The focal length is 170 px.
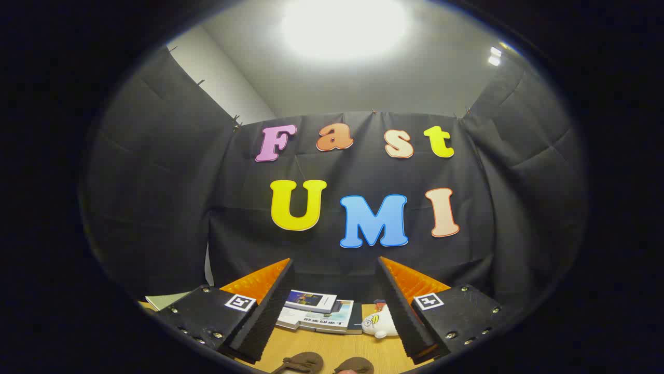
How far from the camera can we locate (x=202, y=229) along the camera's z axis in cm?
85.2

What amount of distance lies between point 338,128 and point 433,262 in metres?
1.087

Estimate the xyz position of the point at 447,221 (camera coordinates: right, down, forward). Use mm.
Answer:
(593, 169, 769)

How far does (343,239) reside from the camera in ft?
2.760

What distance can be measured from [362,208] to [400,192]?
0.227m

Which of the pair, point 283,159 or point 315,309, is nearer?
point 315,309

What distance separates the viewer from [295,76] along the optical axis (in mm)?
1607

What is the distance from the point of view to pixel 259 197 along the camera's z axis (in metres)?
0.961

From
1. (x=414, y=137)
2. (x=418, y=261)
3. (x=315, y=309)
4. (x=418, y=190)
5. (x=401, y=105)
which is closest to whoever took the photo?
(x=315, y=309)

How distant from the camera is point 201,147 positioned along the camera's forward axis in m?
0.833

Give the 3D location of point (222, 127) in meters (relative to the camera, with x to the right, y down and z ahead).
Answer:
(-0.893, -0.596, 1.012)

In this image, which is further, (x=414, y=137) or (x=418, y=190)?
(x=414, y=137)

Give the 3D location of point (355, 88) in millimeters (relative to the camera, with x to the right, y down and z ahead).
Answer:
(234, -1576, 1810)

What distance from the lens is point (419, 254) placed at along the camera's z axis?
0.745 m

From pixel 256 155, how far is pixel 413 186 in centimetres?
104.4

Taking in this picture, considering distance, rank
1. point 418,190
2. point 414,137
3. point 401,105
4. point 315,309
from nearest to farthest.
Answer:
point 315,309 < point 418,190 < point 414,137 < point 401,105

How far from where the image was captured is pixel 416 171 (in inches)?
35.32

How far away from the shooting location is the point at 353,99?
6.629 ft

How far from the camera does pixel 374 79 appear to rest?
164.1 cm

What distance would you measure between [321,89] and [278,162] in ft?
5.207

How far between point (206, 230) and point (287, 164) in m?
0.780

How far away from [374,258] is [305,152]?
81.2cm
